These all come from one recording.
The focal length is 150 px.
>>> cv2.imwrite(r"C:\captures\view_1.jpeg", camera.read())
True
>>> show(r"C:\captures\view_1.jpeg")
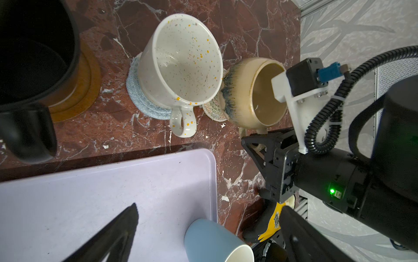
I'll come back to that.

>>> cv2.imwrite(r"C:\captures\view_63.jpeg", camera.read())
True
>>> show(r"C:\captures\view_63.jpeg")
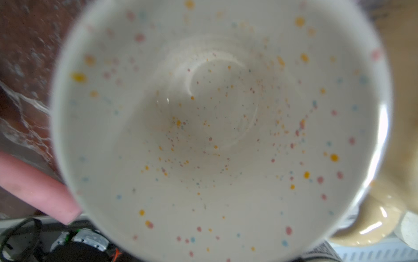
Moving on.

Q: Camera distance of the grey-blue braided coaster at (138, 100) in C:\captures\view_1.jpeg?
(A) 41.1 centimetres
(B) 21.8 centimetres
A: B
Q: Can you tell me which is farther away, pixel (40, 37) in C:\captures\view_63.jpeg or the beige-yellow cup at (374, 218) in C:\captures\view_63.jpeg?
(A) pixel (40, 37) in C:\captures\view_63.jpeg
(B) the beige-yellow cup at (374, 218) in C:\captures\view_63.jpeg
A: A
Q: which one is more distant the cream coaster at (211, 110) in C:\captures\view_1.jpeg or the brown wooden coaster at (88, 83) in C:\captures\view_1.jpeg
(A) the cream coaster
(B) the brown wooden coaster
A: A
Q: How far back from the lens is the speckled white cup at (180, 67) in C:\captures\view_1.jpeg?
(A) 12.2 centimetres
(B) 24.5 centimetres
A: B
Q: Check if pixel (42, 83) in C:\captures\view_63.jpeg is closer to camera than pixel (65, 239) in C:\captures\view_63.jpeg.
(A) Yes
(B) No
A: A
